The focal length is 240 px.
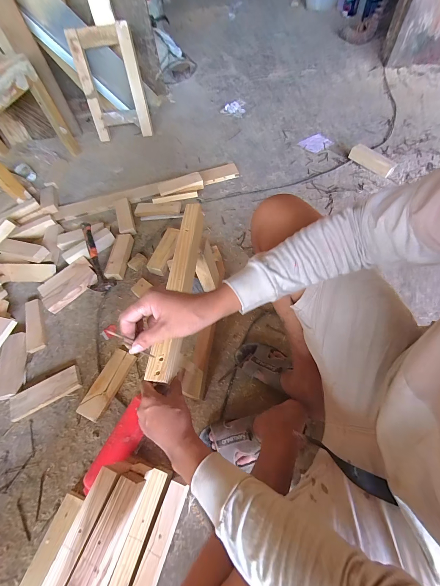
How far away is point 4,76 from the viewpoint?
1.006m

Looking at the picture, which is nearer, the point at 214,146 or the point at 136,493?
the point at 136,493

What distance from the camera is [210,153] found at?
1292 mm

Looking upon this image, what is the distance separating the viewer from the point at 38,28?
4.009 ft

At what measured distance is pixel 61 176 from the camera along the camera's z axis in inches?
53.78

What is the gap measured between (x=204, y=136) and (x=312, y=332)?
134.9 cm

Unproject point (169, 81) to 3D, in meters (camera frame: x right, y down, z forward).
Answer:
(-0.361, -1.508, 1.743)

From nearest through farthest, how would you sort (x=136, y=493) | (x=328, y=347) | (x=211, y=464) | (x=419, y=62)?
(x=211, y=464), (x=328, y=347), (x=136, y=493), (x=419, y=62)

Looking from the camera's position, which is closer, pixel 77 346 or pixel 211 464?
pixel 211 464

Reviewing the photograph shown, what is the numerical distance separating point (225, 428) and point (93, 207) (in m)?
1.060

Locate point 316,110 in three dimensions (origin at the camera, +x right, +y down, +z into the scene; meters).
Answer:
(0.551, -1.042, 1.397)

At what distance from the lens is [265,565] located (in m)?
0.248

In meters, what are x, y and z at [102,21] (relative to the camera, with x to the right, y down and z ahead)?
(-0.645, -1.485, 1.336)

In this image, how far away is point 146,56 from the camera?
150.3 centimetres

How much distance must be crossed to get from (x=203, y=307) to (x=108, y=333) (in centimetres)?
60.5

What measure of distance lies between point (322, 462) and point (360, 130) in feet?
5.013

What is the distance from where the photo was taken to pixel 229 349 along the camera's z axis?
2.416 feet

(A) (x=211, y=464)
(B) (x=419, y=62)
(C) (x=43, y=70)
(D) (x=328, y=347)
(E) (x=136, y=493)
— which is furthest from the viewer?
(B) (x=419, y=62)

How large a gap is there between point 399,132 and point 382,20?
41.84 inches

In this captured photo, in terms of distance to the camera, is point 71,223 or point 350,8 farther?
point 350,8

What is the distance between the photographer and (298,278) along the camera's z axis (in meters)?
0.350

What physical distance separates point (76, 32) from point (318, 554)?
6.535ft

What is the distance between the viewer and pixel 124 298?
87.0 centimetres
